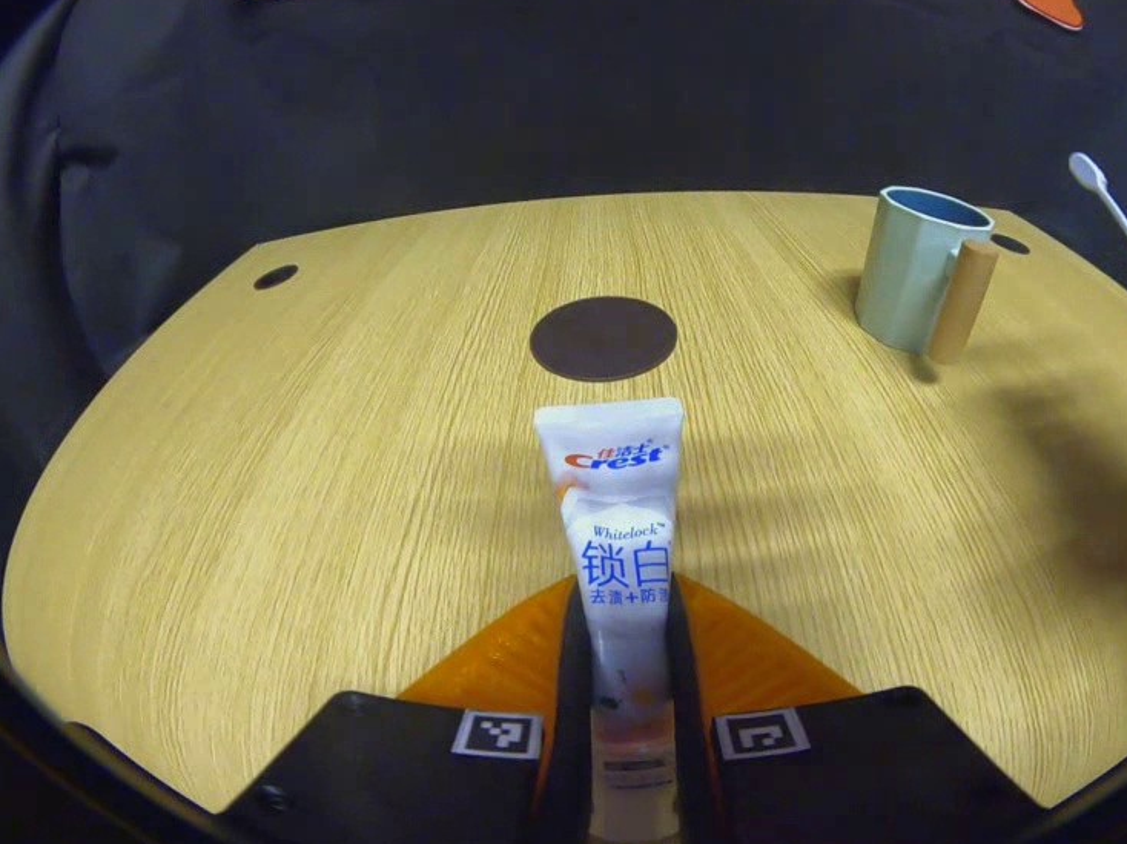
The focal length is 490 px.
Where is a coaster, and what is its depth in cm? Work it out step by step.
Position in the image: (604, 336)
Edge pixels: (530, 339), (676, 339)
Apparent span = 676 - 530 = 146 px
Real span ≈ 9.0 cm
Distance = focal length × real span / apparent span = 490 × 9.0 / 146 = 30.2 cm
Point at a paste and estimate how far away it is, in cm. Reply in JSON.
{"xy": [616, 501], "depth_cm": 13.7}
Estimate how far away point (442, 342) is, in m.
0.304
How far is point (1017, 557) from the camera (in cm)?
15.6
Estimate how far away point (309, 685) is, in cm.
12.5
